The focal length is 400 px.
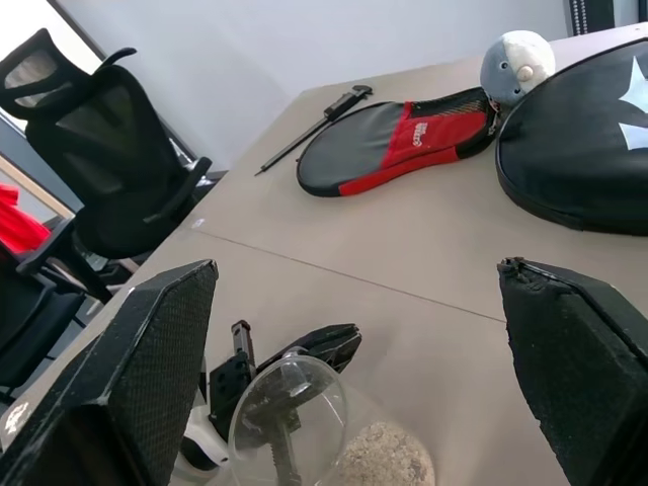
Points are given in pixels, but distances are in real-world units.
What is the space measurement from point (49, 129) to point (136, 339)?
1.278 m

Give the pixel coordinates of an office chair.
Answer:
(102, 152)

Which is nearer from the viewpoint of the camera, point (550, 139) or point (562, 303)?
point (562, 303)

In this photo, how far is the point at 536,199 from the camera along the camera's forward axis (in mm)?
329

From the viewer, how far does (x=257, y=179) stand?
68.3cm

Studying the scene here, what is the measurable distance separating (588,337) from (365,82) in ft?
2.407

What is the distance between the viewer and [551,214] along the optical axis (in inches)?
12.73

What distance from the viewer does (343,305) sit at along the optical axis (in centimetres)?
37.7

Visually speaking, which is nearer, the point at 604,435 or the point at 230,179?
the point at 604,435

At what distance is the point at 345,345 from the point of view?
0.868ft

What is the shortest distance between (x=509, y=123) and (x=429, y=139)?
0.089m

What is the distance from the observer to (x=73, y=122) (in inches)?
41.91

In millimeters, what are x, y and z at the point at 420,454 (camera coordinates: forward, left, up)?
(244, -61, -131)

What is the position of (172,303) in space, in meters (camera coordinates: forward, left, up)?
(0.074, 0.027, -0.012)

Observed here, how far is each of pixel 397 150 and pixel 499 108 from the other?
0.388ft

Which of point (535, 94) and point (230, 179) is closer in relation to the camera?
point (535, 94)

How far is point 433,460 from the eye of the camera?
249 mm

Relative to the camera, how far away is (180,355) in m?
0.075
